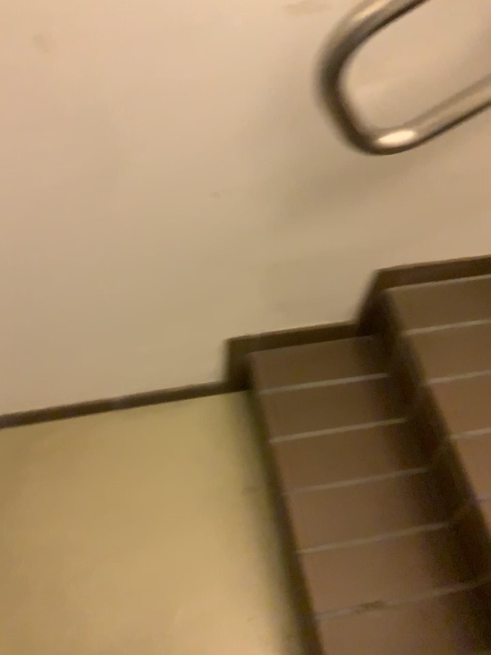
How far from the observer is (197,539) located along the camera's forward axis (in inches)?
45.6

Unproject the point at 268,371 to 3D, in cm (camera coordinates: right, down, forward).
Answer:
(5, 11, 120)

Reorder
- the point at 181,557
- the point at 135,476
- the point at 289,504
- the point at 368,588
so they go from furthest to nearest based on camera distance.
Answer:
the point at 135,476
the point at 181,557
the point at 289,504
the point at 368,588

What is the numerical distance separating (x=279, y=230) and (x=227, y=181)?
147 mm

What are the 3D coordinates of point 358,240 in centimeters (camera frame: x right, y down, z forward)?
(20, -14, 98)

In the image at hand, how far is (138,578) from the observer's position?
43.7 inches

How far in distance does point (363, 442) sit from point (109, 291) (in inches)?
22.8

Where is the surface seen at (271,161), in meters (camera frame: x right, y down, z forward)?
(0.04, -0.23, 0.78)

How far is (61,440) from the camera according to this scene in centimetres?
126

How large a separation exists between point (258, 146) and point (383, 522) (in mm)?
715

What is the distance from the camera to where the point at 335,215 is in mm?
907

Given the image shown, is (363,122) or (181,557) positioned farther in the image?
(181,557)

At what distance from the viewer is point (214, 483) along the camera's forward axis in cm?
123

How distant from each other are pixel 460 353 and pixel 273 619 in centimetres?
63

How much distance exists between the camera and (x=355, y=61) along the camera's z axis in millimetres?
694

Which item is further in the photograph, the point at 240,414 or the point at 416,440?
the point at 240,414

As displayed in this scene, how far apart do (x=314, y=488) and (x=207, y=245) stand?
508 mm

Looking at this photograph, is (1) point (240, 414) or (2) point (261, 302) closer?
(2) point (261, 302)

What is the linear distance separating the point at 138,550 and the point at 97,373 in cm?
38

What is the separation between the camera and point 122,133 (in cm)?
69

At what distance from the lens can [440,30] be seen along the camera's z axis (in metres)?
0.66

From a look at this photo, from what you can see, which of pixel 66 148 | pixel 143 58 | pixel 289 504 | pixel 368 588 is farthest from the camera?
pixel 289 504

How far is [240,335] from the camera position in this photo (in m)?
1.16
